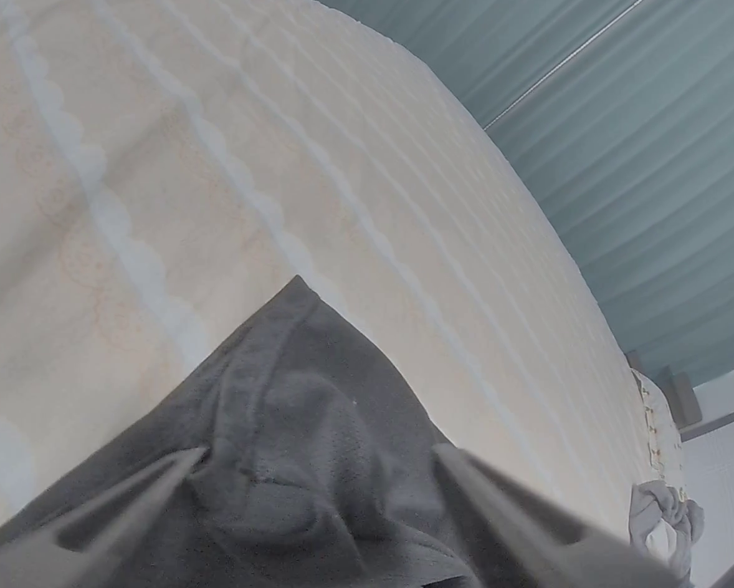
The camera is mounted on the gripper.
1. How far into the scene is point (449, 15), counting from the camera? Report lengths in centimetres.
roughly 116.4 centimetres
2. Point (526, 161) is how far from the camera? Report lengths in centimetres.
roughly 132.3 centimetres
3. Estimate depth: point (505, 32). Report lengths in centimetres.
roughly 111.0 centimetres
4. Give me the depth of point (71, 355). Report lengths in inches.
roughly 3.1 inches
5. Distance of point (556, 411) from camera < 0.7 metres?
yep
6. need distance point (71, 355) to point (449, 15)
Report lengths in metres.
roughly 1.730 metres
